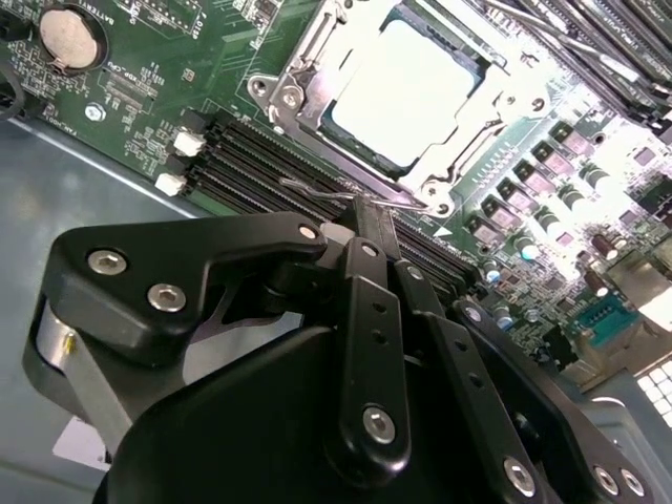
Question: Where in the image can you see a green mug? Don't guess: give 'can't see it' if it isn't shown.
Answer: can't see it

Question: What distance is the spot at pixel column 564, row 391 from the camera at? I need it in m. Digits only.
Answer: 0.219

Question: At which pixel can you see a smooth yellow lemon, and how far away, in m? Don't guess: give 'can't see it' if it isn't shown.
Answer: can't see it

